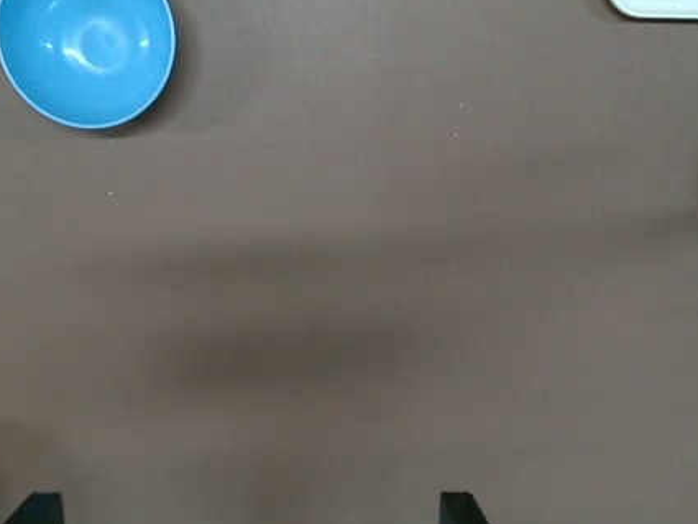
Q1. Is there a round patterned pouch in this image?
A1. No.

